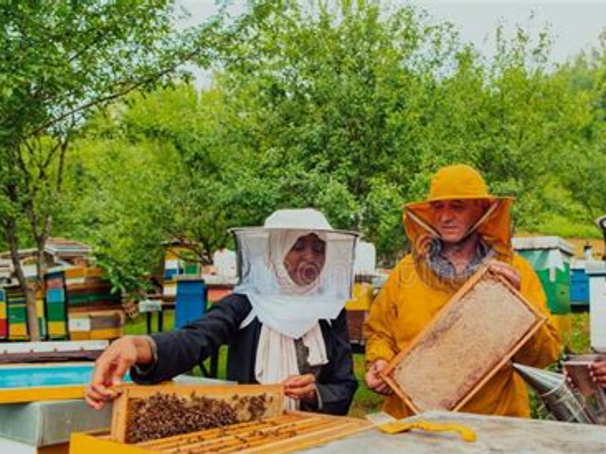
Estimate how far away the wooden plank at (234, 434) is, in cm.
166.5
